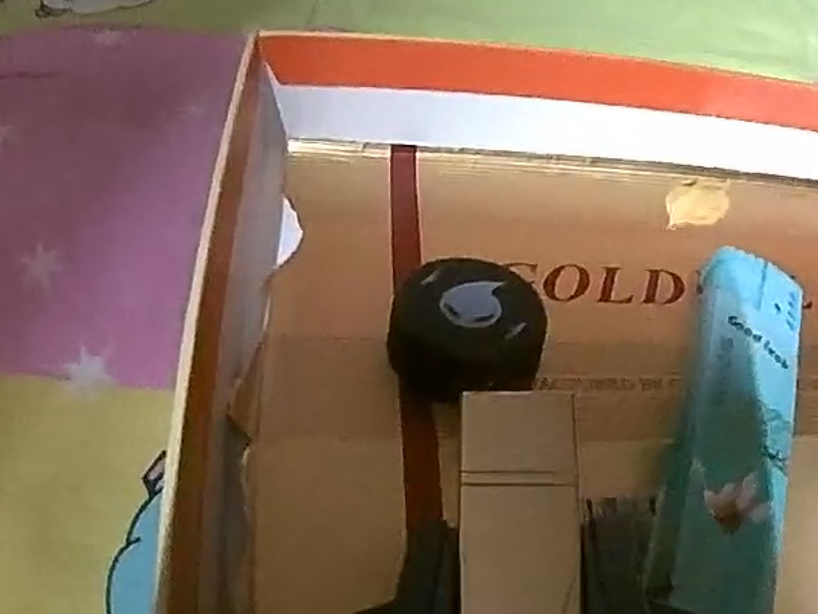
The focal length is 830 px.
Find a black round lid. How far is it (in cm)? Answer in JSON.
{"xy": [467, 327], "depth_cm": 14.8}
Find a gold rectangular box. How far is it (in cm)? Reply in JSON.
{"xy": [520, 575], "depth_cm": 11.4}
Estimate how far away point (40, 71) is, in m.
0.197
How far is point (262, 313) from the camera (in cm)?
15.8
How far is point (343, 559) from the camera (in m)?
0.127
